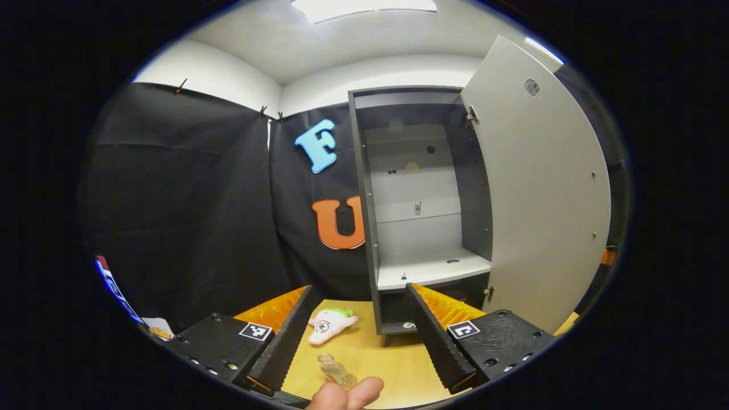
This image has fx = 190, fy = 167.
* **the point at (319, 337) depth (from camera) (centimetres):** 46.0
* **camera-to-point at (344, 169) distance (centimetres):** 89.1
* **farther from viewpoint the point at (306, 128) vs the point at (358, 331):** point at (306, 128)
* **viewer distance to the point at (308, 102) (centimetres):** 120.2
